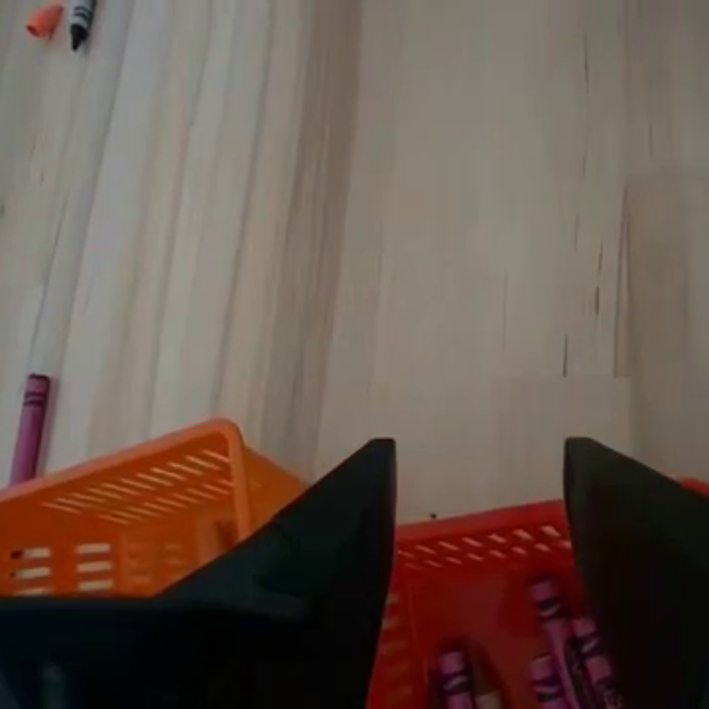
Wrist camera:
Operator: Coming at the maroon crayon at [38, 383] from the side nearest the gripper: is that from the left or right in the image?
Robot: right
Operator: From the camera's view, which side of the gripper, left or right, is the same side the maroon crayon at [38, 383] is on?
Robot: left
